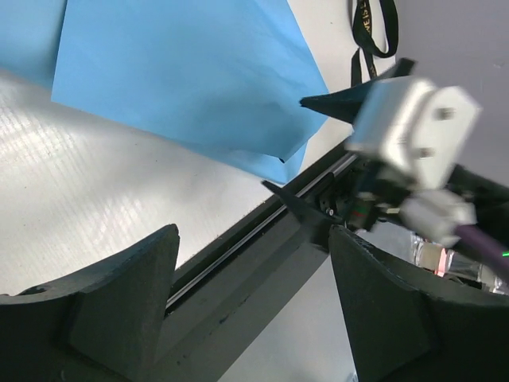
Operator: What's the camera's distance to the blue paper at pixel (211, 76)?
Robot: 10.4 inches.
Operator: Is the blue paper at pixel (211, 76) on the gripper's right or left side?
Robot: Left.
